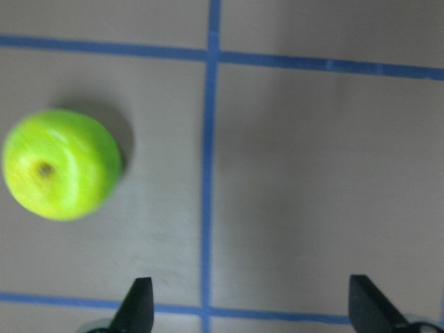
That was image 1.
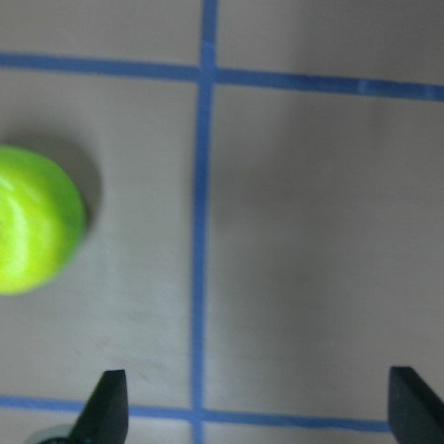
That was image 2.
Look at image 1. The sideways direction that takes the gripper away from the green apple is right.
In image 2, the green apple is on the left.
